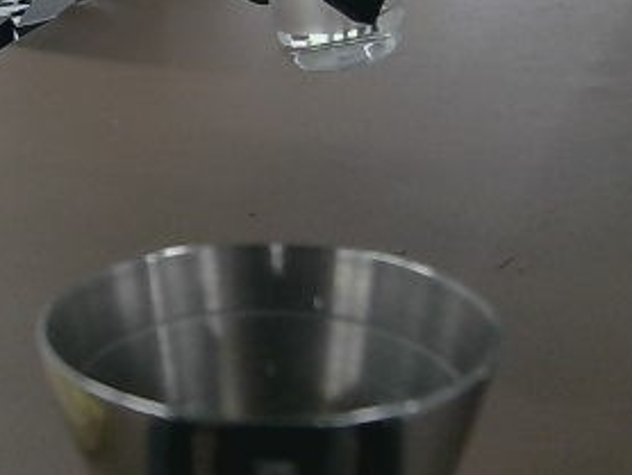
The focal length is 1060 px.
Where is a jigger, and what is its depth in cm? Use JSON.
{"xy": [271, 401], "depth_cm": 23.7}
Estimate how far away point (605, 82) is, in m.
0.723
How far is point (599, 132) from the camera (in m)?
0.658
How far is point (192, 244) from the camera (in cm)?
59.4
